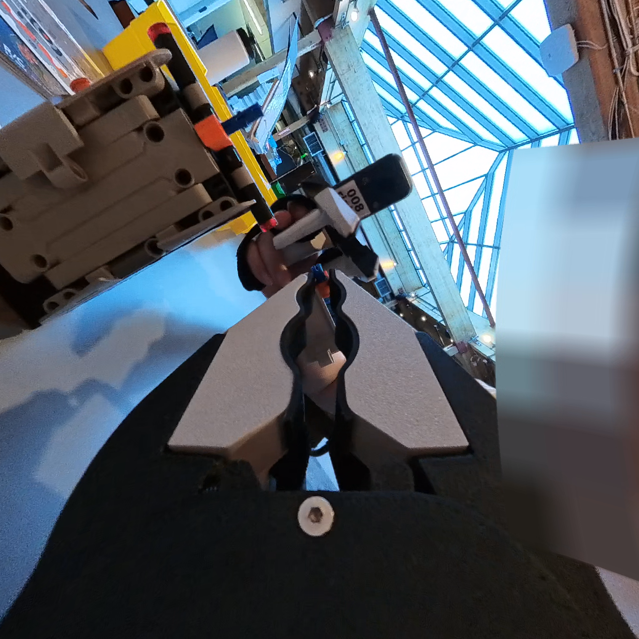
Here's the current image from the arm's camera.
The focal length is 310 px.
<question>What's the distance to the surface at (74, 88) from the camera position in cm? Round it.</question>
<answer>26</answer>
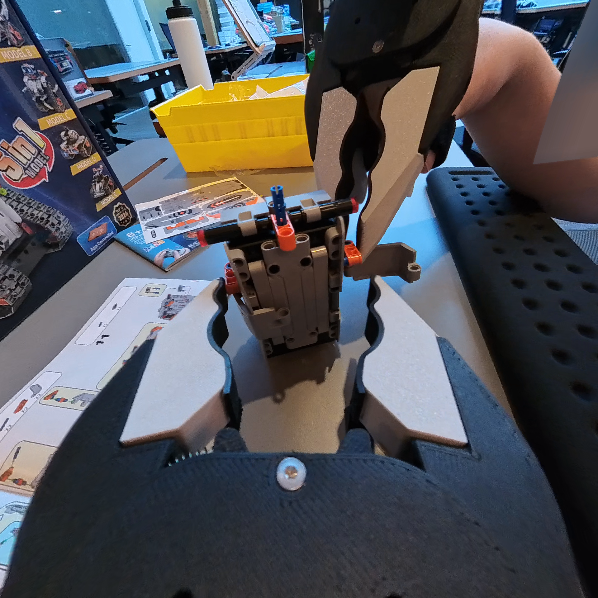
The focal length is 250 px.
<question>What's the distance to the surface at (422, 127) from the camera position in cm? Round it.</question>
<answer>13</answer>
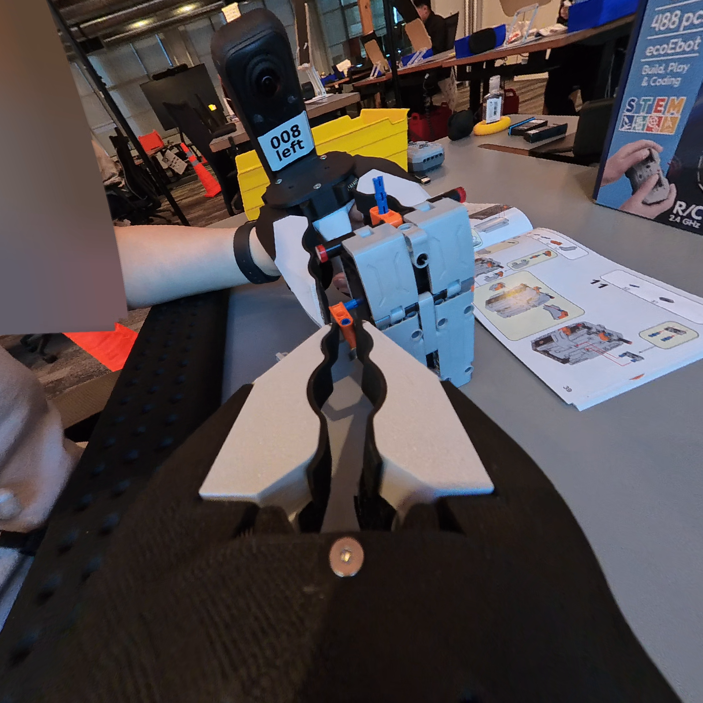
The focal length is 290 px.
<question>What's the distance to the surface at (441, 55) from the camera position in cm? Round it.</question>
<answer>275</answer>
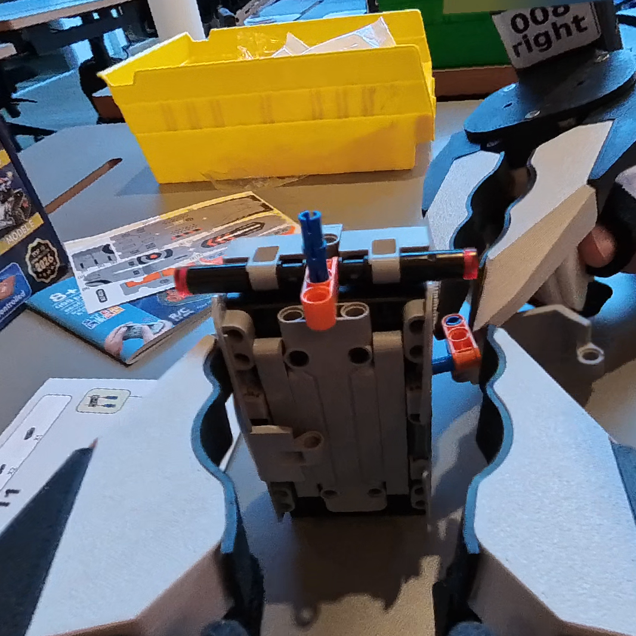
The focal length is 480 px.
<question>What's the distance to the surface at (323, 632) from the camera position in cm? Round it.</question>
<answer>15</answer>
